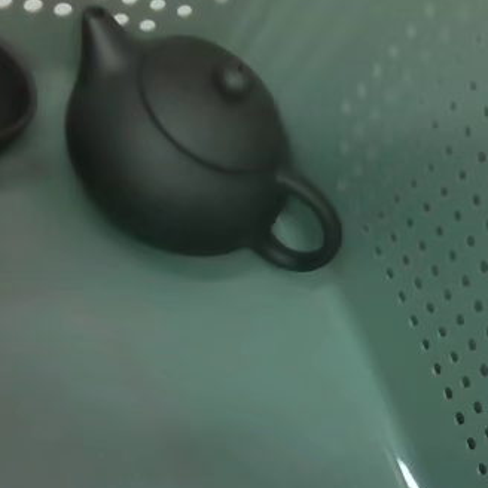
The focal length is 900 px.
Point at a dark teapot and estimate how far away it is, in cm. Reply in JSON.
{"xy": [179, 148], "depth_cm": 29.3}
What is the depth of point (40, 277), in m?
0.30
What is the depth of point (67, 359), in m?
0.29
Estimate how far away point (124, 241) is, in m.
0.32
